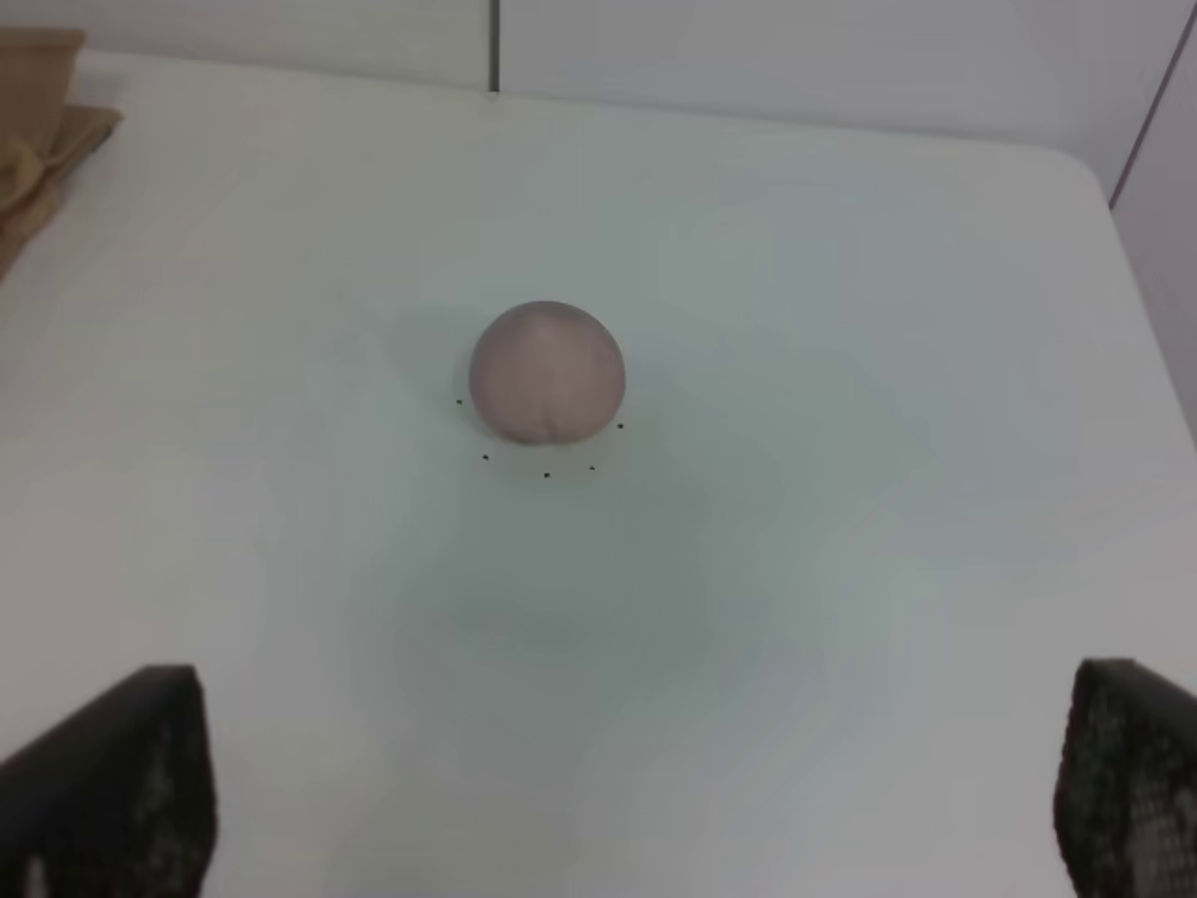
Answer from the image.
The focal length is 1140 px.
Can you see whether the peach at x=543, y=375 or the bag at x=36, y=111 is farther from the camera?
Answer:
the bag
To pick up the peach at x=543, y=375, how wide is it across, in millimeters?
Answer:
approx. 67 millimeters
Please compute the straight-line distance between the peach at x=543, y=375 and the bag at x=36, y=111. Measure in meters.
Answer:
approx. 0.338 meters
